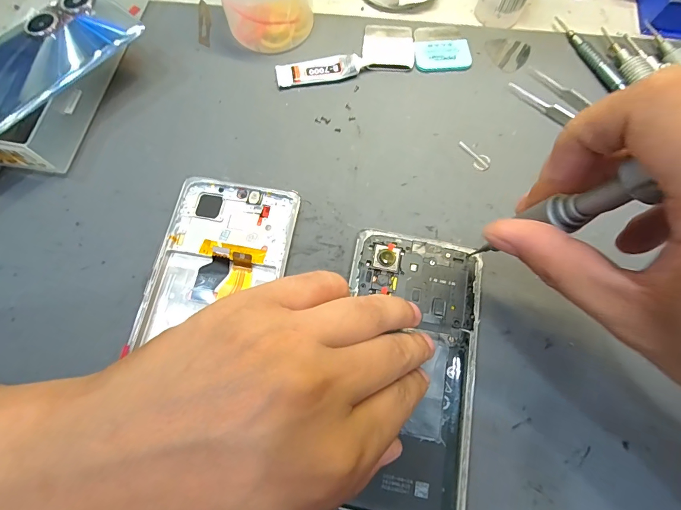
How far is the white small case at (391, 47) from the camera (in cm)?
25.7
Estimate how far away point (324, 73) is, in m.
0.240
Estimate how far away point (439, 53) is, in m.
0.254
